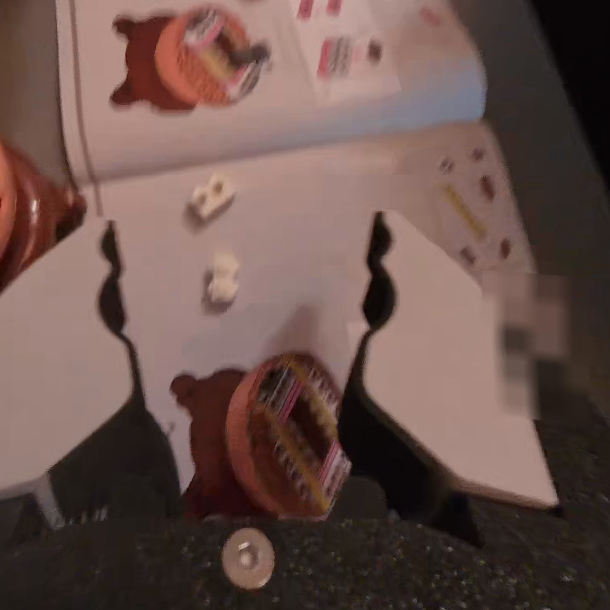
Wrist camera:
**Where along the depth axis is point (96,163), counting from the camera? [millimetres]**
167 mm

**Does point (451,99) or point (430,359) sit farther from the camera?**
point (451,99)

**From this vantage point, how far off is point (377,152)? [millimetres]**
189 mm

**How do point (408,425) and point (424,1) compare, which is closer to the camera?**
point (408,425)

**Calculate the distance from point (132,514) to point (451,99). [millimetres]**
194 mm

